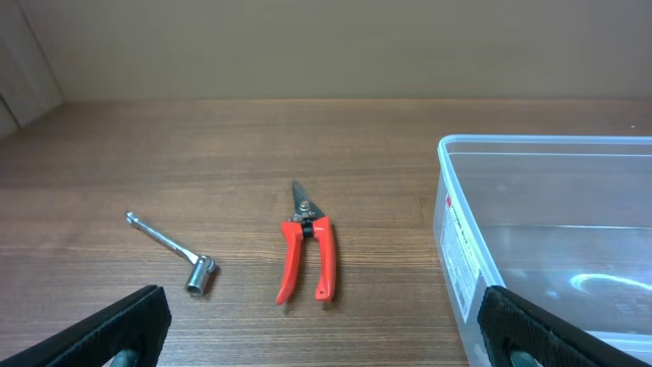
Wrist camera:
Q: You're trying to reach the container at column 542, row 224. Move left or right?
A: Going by the photo, right.
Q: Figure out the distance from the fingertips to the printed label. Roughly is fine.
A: Around 154 millimeters, I'd say.
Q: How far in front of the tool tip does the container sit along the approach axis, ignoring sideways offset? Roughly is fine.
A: 213 millimeters more.
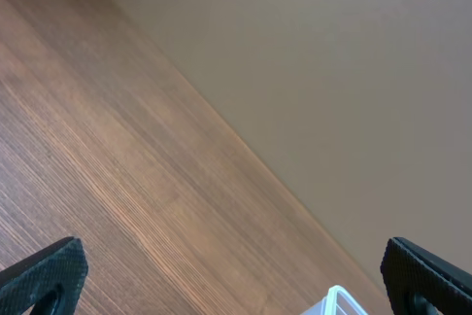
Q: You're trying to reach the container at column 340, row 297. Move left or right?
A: Going by the photo, right.
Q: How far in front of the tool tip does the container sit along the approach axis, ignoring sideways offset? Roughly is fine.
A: 136 millimeters more.
